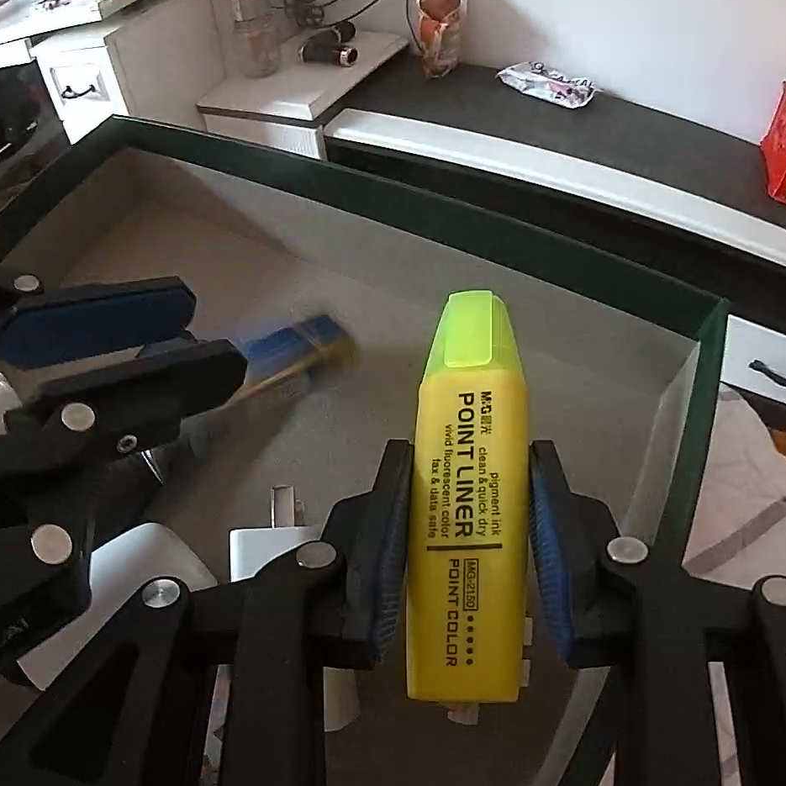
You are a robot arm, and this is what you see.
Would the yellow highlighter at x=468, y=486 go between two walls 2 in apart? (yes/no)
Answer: yes
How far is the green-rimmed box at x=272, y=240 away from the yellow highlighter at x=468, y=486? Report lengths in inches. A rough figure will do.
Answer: Roughly 6 in in a straight line.
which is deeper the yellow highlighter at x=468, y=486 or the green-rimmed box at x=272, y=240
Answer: The more distant is the green-rimmed box.
